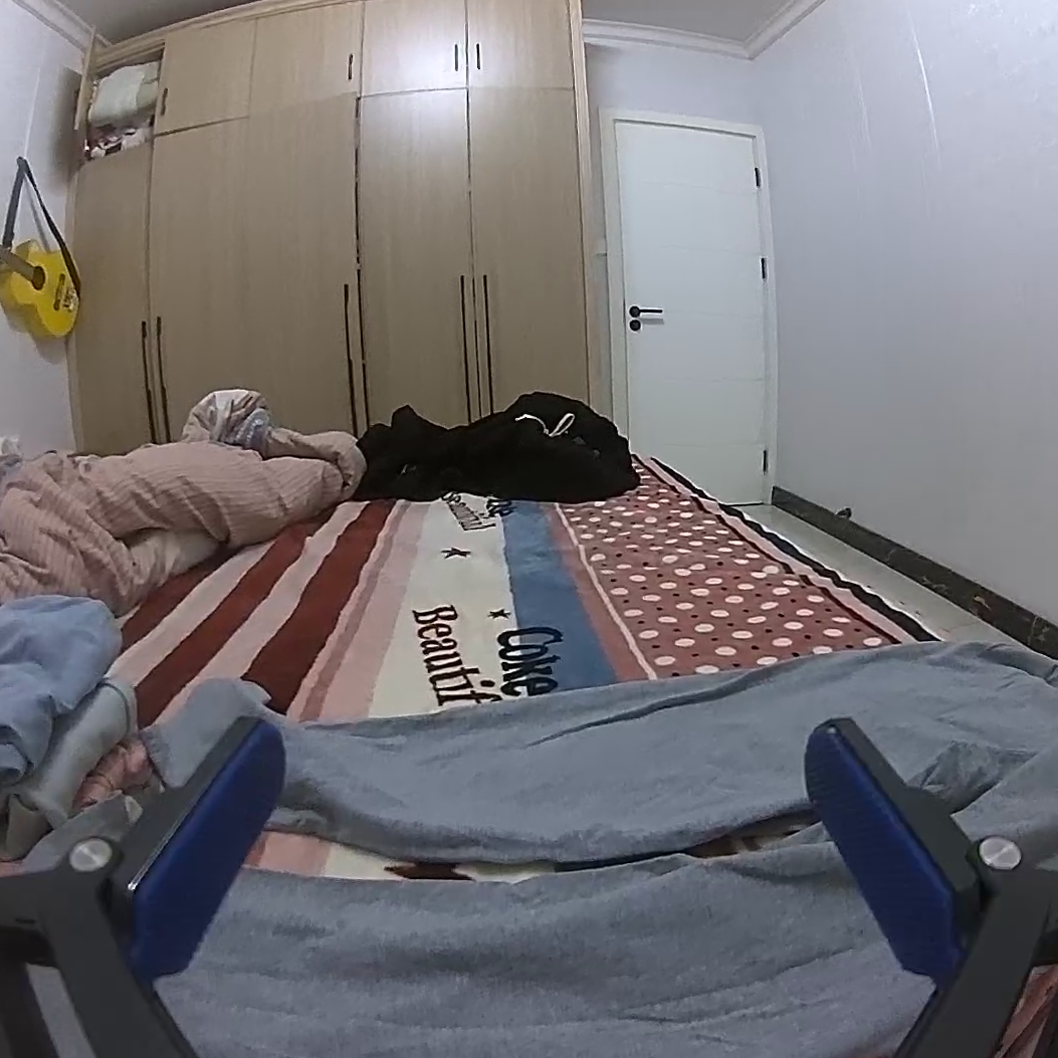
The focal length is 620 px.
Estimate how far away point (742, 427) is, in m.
2.999
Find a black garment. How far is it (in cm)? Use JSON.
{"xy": [499, 459], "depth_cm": 120.7}
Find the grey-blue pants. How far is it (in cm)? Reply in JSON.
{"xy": [552, 951], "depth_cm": 24.7}
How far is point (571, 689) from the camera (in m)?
0.518
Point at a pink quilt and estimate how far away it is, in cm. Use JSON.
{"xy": [148, 509], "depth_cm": 81.7}
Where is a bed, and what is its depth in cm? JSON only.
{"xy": [652, 590], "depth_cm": 71.5}
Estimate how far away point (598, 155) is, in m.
2.483
